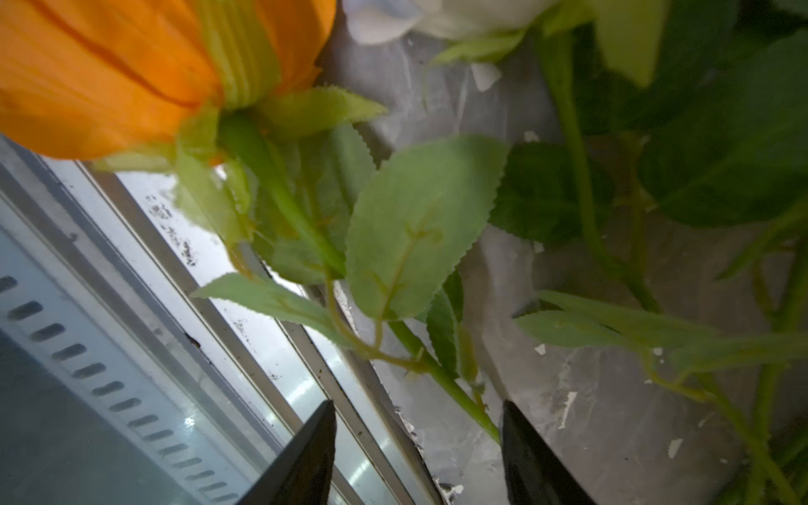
On the horizontal interval spanning the centers of the orange-yellow tulip seen at (107, 72) and the green stem seen at (242, 139), which end, left or right, is the green stem seen at (242, 139) at? Right
Would a hand coming straight in from the right edge of the frame pass the green stem seen at (242, 139)'s horizontal position before reaching the orange-yellow tulip seen at (107, 72)'s? Yes
